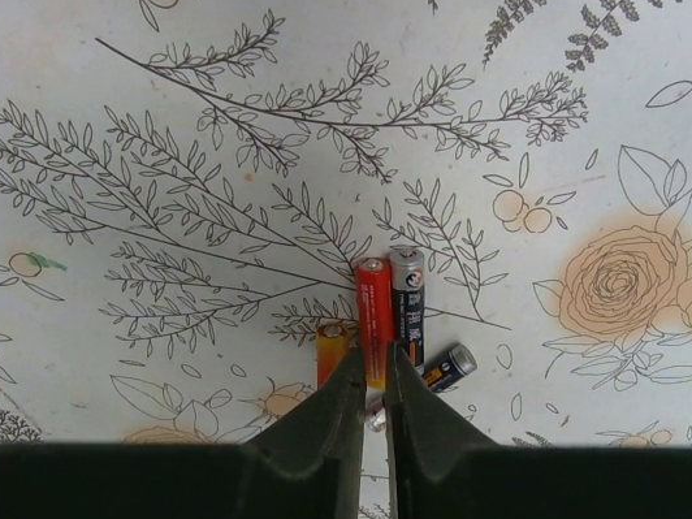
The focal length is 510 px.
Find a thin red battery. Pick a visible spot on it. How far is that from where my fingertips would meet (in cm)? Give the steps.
Where the fingertips would meet: at (375, 359), depth ≈ 14.9 cm
Thin red battery: at (372, 271), depth ≈ 14.5 cm
Forward = object depth − fingertip depth = 14.5 − 14.9 = -0.4 cm
Right of the fingertips ≈ -0.1 cm
Down from the fingertips ≈ -2.5 cm
Distance = √(forward² + right² + down²) = √((-0.4)² + (-0.1)² + (-2.5)²) = 2.5 cm
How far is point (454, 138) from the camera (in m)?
0.136
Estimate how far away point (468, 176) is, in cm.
14.1
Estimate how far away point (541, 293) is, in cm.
16.2
